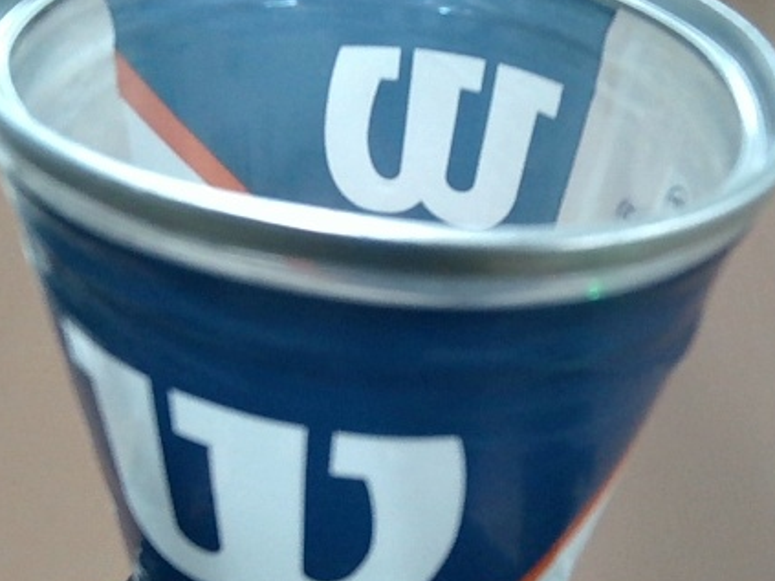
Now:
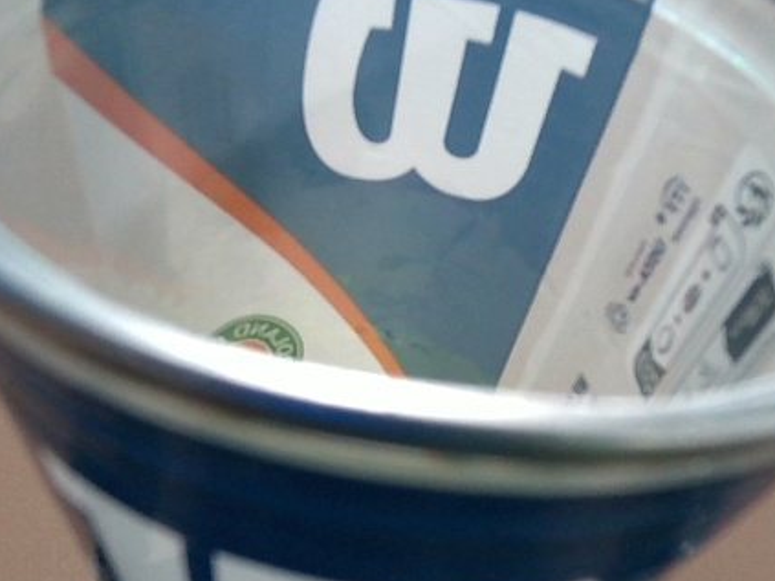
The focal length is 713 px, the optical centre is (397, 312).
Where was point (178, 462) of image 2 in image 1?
on the gripper
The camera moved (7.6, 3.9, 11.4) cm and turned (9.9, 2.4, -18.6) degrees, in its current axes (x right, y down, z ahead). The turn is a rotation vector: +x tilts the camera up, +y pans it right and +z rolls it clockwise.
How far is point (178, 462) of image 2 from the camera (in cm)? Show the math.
Match in image 1: it moves with the camera, so can't triangulate
Estimated depth ≈ 6.6 cm
